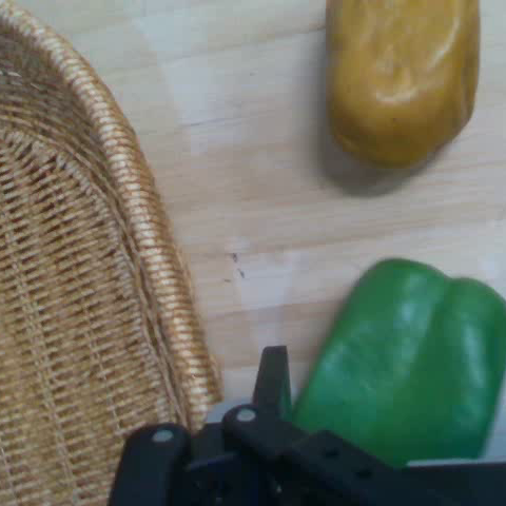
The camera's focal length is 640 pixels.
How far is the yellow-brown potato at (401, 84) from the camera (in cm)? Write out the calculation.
Real span ≈ 5.7 cm
Edge pixels: (327, 84), (477, 84)
Apparent span = 477 - 327 = 150 px
Depth = focal length * real span / apparent span = 640 * 5.7 / 150 = 24.3 cm
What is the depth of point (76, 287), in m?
0.30
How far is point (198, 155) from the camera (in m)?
0.29
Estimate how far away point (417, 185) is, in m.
0.28
